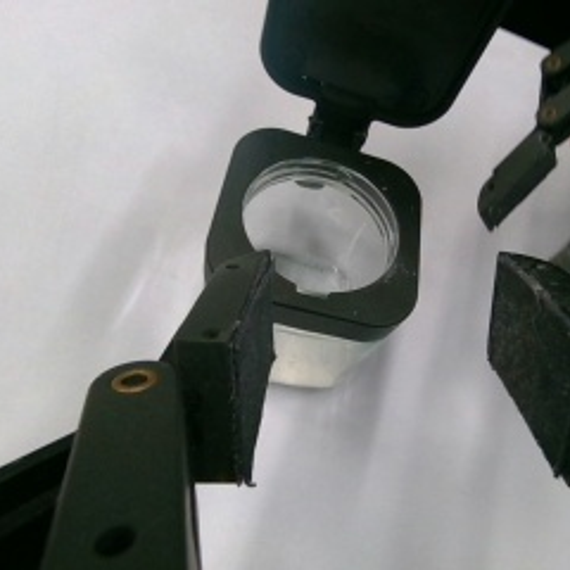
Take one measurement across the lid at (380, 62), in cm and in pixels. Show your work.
Actual size: about 7.3 cm
Edge pixels: (264, 62), (476, 62)
Size in pixels = 476 - 264 = 212 px
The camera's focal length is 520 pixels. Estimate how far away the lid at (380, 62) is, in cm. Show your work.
Distance = focal length * actual size / size in pixels = 520 * 7.3 / 212 = 17.9 cm
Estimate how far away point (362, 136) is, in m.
0.202
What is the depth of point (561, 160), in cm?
36.3
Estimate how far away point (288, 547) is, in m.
0.207
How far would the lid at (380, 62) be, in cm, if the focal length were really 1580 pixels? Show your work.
Distance = focal length * actual size / size in pixels = 1580 * 7.3 / 212 = 54.4 cm
